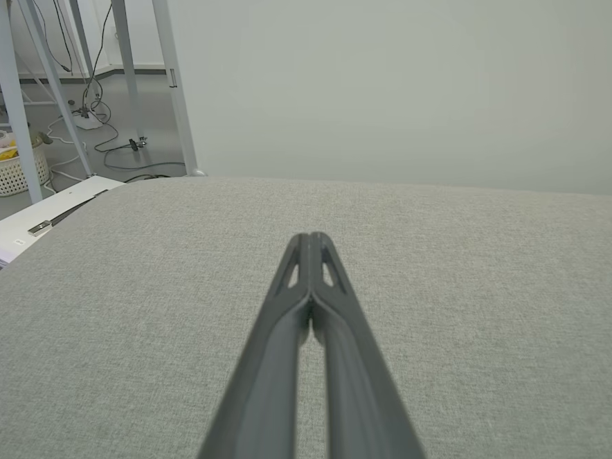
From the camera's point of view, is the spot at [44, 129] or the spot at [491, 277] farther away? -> spot at [44, 129]
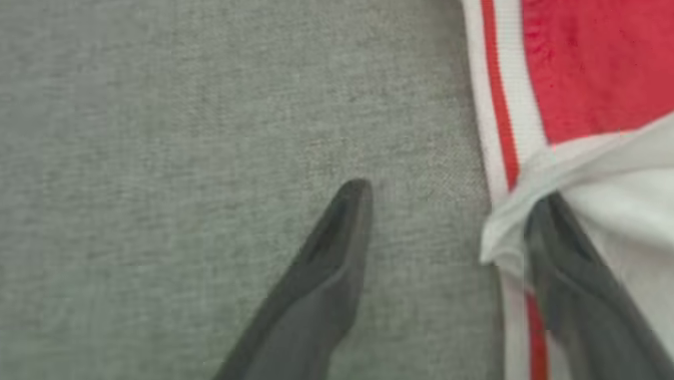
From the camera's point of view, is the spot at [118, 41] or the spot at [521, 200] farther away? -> spot at [118, 41]
